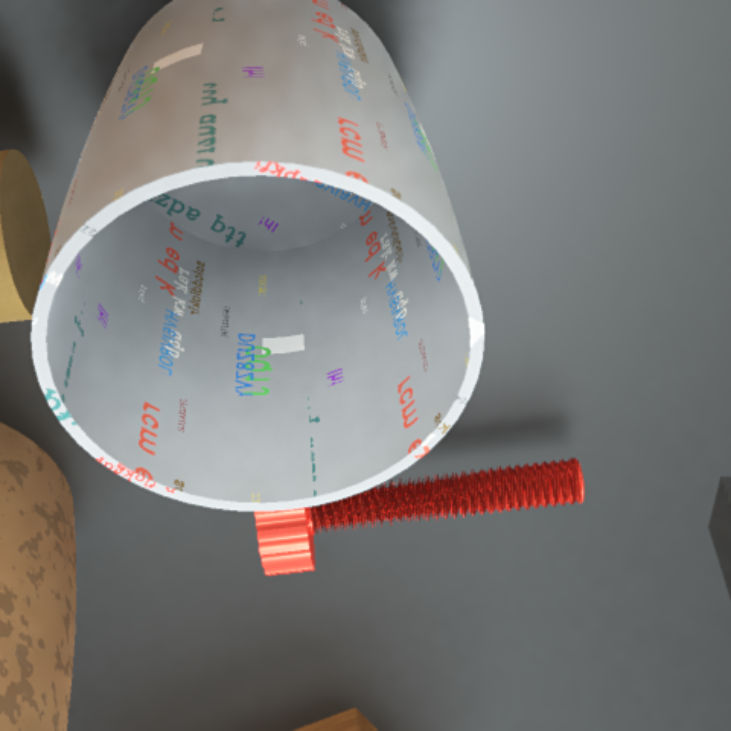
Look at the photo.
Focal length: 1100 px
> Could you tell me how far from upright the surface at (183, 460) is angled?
0°
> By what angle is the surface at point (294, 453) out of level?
89°
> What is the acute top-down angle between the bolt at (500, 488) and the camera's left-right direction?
5°
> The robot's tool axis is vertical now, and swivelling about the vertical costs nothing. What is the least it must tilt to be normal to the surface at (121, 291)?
87°
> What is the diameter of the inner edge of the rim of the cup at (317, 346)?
62 millimetres
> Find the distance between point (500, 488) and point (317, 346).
81 millimetres
